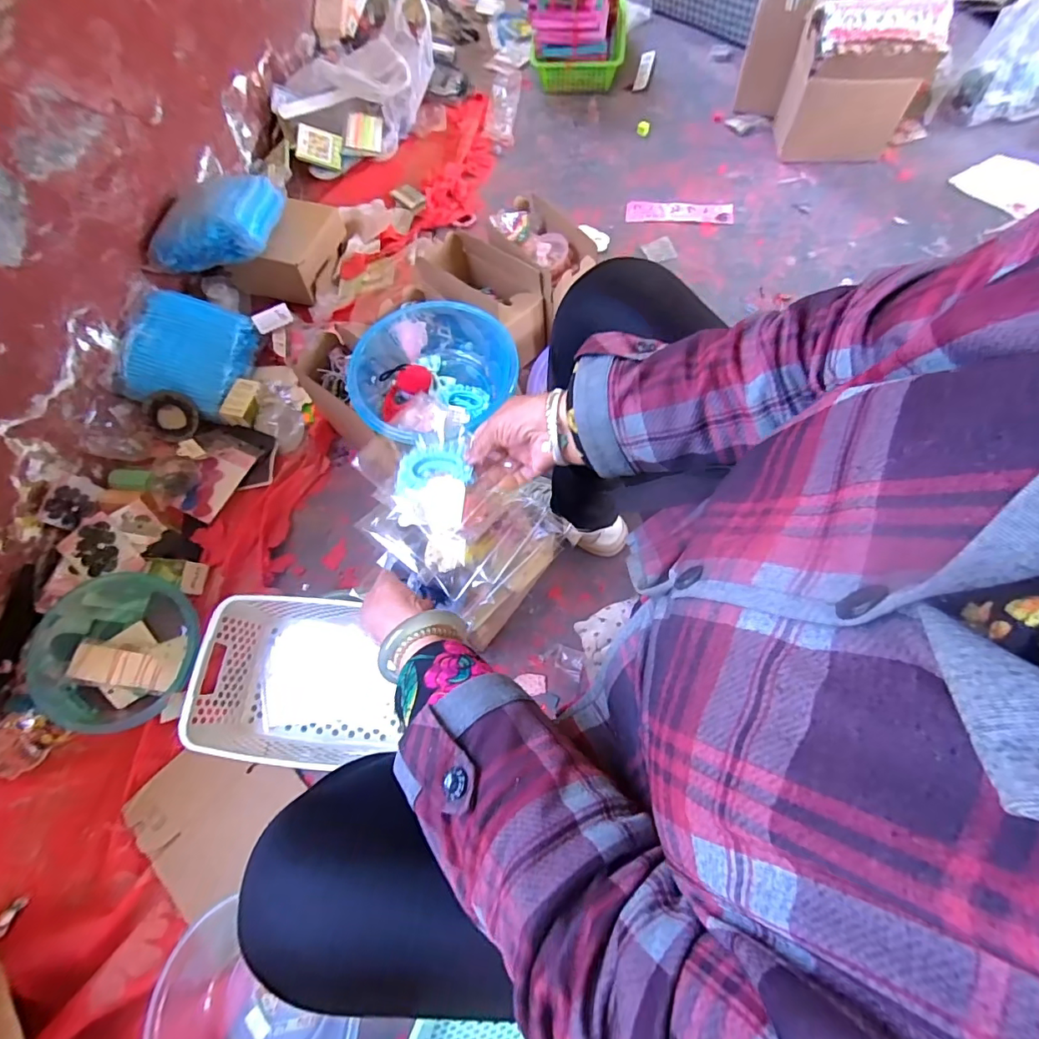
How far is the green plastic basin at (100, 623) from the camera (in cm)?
75.8
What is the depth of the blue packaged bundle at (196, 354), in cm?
94.9
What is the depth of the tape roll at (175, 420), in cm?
91.0
